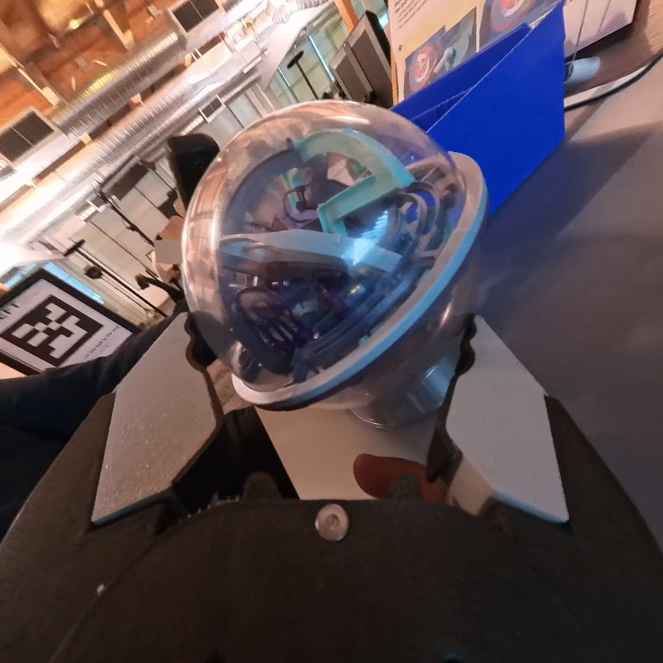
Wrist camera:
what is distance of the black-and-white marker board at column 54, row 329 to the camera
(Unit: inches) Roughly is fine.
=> approx. 30 inches
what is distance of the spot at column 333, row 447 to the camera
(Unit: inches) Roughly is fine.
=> approx. 8 inches
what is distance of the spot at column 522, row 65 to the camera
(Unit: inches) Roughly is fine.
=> approx. 9 inches
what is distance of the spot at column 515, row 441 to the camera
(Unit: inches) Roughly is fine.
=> approx. 3 inches
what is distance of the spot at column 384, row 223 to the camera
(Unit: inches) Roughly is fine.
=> approx. 4 inches
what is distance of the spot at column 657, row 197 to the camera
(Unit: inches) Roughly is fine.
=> approx. 7 inches
